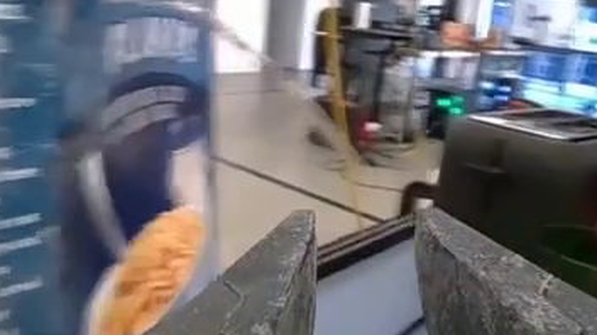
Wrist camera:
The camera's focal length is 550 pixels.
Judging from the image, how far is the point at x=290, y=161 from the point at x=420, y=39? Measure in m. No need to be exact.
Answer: The actual distance between the point at x=290, y=161 and the point at x=420, y=39 is close to 1.5 m.
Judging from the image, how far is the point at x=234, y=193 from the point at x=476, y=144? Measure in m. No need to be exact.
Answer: The actual distance between the point at x=234, y=193 and the point at x=476, y=144 is close to 2.8 m.
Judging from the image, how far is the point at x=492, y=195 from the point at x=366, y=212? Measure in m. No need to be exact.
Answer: The actual distance between the point at x=492, y=195 and the point at x=366, y=212 is close to 2.7 m.
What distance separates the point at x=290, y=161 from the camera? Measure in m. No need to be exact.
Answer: The scene depth at the point at x=290, y=161 is 4.0 m.
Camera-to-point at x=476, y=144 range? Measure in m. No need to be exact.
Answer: The range from the camera to the point at x=476, y=144 is 0.5 m.
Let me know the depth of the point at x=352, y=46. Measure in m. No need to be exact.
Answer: The point at x=352, y=46 lies at roughly 4.3 m from the camera.
